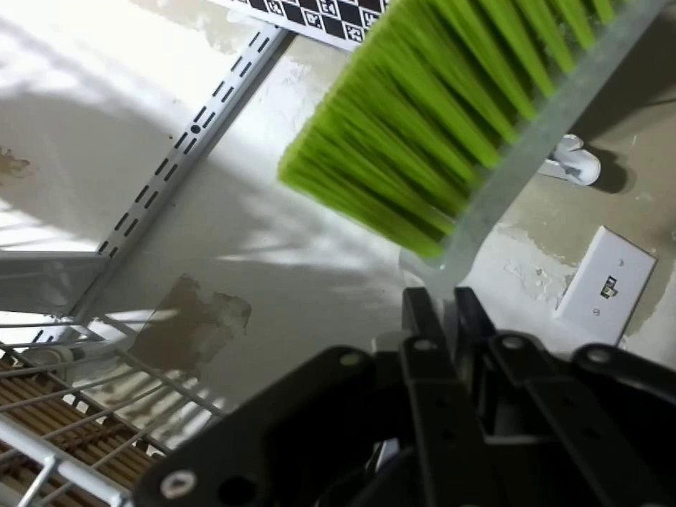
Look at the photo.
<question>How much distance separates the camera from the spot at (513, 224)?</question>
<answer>0.537m</answer>
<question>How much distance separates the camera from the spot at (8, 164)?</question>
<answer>0.515m</answer>
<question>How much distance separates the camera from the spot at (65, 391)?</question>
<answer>0.318m</answer>
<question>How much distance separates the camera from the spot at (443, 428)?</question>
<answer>0.089m</answer>
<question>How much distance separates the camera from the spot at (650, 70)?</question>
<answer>0.581m</answer>
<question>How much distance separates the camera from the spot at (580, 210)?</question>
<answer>0.545m</answer>
